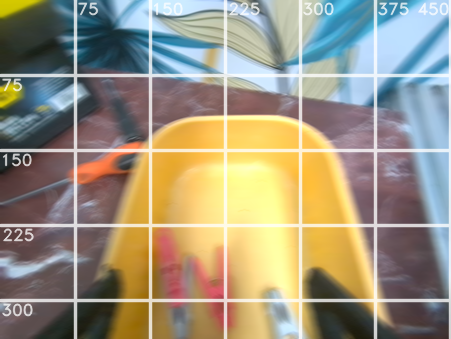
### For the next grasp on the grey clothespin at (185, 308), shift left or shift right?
left

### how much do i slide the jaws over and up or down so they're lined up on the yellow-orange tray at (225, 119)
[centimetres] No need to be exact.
right 1; up 5

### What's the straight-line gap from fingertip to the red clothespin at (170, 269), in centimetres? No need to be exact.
8

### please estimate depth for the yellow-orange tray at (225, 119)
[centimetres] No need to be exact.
18

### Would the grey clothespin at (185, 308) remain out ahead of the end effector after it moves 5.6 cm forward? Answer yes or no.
No.

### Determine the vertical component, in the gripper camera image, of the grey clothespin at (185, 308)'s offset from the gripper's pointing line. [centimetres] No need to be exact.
down 7

